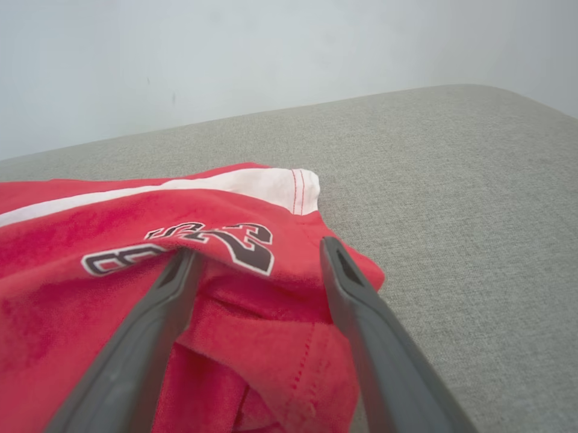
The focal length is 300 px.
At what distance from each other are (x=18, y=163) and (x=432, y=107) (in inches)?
18.97

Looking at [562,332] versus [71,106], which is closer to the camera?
[562,332]

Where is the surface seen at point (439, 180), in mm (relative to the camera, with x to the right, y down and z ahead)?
(108, -26, 219)

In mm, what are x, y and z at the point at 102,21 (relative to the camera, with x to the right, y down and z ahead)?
(-294, -308, 463)

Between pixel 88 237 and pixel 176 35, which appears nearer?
pixel 88 237

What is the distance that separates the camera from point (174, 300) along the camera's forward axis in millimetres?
80

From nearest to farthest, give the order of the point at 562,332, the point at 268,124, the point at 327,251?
the point at 327,251
the point at 562,332
the point at 268,124

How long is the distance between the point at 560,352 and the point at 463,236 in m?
0.071

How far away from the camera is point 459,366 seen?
0.124 metres

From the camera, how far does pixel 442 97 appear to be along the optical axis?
36.4 centimetres

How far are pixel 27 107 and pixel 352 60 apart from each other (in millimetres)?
586

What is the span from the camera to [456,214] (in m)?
0.190

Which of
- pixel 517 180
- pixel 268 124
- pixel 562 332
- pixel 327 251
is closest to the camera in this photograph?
pixel 327 251

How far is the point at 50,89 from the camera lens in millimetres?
501

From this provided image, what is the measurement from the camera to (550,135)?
10.56 inches

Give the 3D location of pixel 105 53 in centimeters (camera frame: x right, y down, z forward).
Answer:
(-30.3, -27.0, 48.6)

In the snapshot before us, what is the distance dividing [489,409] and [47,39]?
69.0 cm

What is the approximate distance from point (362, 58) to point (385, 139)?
333 mm

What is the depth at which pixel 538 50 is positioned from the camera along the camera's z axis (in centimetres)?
55.4

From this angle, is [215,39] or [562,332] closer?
[562,332]

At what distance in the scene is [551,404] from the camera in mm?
111

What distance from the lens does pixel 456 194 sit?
0.205 m

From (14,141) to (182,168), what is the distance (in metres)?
0.521
